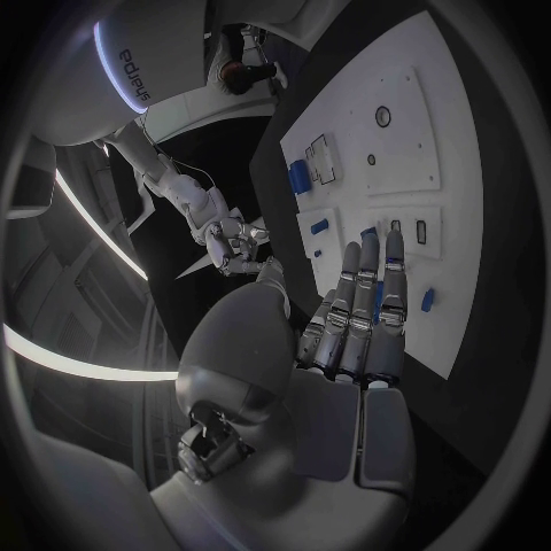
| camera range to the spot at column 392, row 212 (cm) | 16.2 |
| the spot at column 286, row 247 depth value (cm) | 59.3 |
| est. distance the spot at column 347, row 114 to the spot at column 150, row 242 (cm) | 153.0 |
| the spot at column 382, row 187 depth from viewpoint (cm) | 16.0 |
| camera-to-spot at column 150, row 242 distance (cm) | 108.4 |
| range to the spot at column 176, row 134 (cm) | 107.9 |
